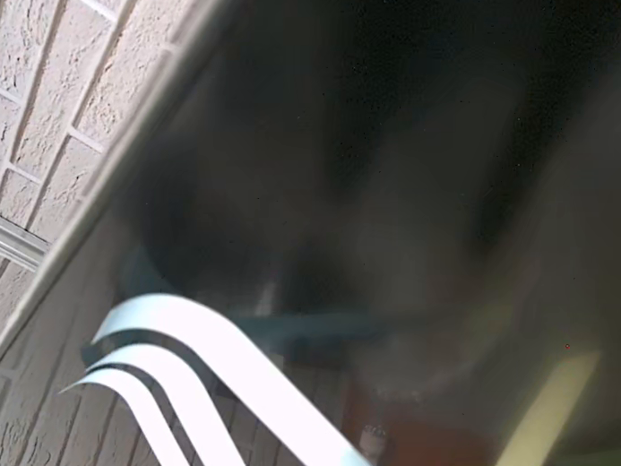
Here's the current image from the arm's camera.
### Next, the distance between the surface at (x=270, y=215) and the surface at (x=32, y=190). Measure in inches. Number only.
30.6

### How far does the surface at (x=155, y=442) lie from the point of view of this shot? Measure in inches. Number only.
6.4

### How do the surface at (x=270, y=215) and the surface at (x=48, y=74) compare, which is closer to the camera?
surface at (x=270, y=215)

### Estimate the distance from the camera to the surface at (x=65, y=54). Measure in inches. Number only.
22.6

### Estimate the true distance between the surface at (x=48, y=74) and the surface at (x=155, y=442). Measure in inches. Number only.
20.5

### Is the surface at (x=32, y=190) less than 50in away from where the picture was taken? Write 1 for yes and 0 for no.
1

### Could you estimate how far the surface at (x=115, y=162) is from the camera? Measure in inches. Number only.
2.9

